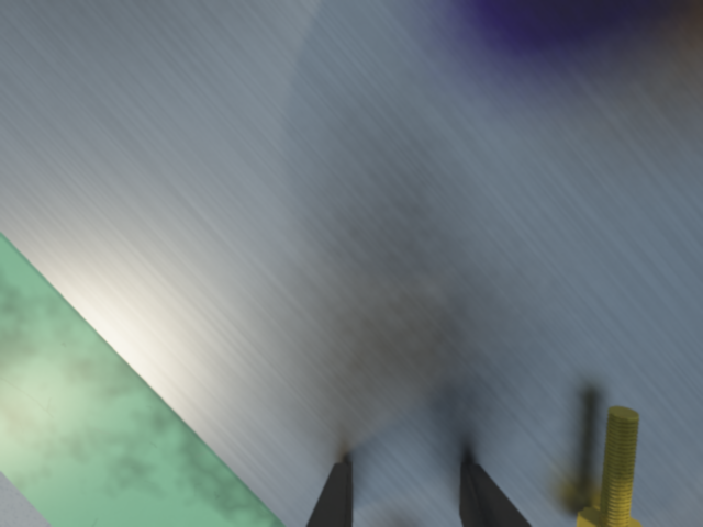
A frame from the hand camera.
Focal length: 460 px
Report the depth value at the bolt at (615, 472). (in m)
0.097
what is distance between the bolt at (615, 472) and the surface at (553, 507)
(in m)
0.020
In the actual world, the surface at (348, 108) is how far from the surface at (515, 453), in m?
0.088
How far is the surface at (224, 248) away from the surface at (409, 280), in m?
0.043
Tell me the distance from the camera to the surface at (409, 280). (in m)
0.103
